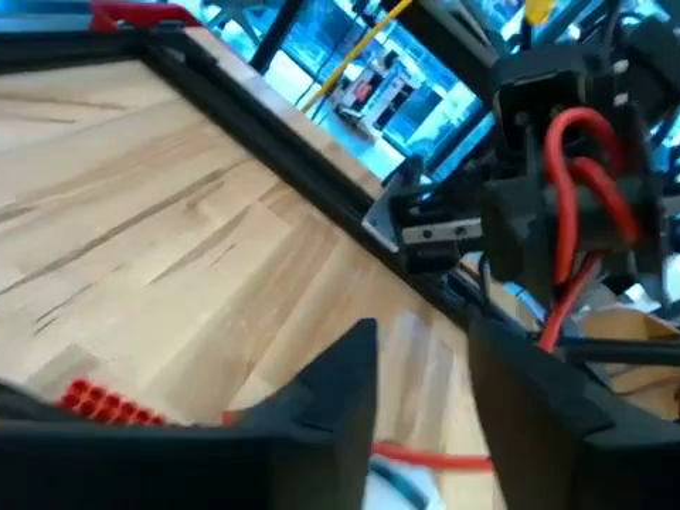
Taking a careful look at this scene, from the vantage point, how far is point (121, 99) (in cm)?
41.4

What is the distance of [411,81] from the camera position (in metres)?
3.022

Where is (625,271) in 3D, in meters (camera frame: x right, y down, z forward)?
(0.143, 0.008, 0.219)

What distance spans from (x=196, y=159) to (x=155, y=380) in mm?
226

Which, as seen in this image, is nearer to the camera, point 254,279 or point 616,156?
point 616,156

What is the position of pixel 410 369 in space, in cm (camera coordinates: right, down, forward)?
(6.3, 10.2, 40.5)

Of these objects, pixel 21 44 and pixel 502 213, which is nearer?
pixel 502 213

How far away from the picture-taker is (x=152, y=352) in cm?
27.4

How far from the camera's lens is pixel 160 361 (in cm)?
27.3

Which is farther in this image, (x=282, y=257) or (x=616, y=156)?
(x=282, y=257)

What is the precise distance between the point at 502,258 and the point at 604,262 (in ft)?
0.160

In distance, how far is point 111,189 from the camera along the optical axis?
0.339m

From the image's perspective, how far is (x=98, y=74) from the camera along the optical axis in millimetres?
419

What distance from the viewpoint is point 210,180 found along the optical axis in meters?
0.416

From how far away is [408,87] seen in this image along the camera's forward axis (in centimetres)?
303.4

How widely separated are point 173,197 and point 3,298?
0.149 m

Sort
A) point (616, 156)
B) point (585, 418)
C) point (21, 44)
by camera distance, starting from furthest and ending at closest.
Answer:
point (21, 44), point (616, 156), point (585, 418)

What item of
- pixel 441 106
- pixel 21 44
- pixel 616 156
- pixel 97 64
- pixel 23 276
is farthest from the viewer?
pixel 441 106

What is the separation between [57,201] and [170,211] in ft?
0.248

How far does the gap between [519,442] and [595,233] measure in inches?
6.43

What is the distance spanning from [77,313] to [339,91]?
9.874 feet

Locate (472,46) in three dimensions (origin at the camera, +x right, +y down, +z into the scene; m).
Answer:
(0.224, -0.352, 0.758)

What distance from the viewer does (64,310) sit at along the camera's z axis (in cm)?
25.9
